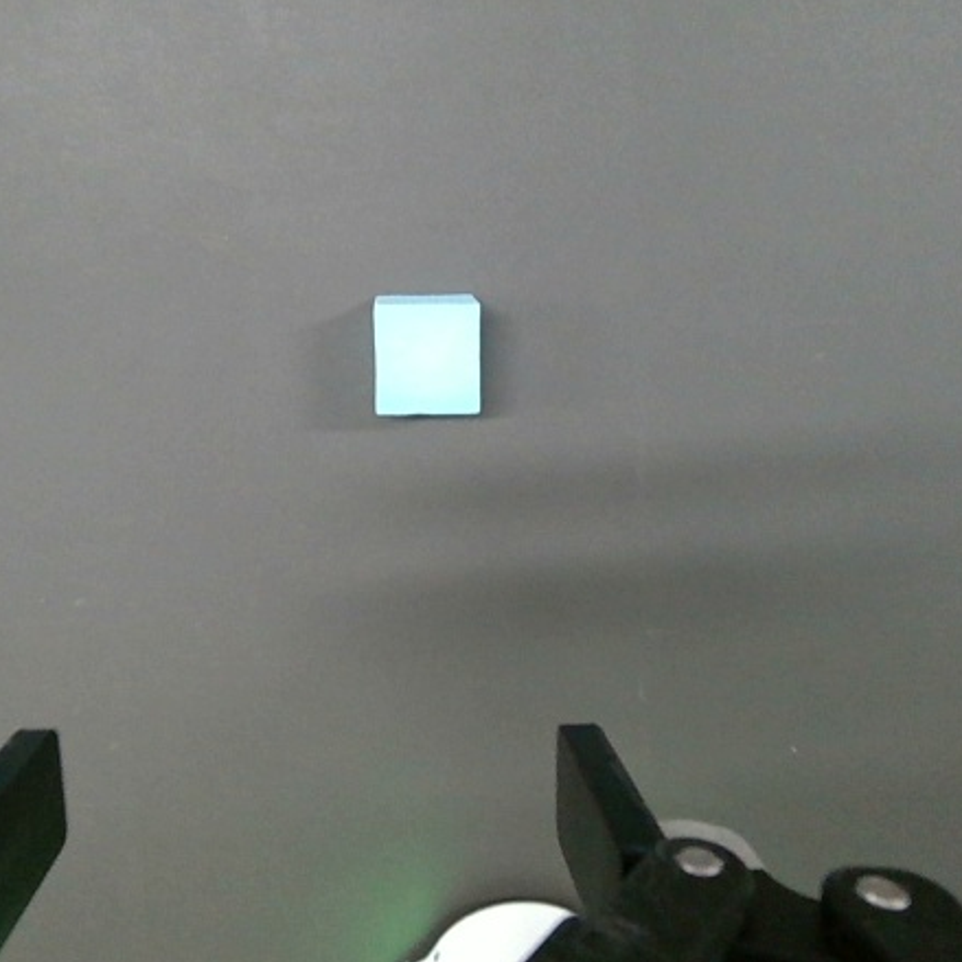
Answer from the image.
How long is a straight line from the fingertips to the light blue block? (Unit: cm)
32.9 centimetres
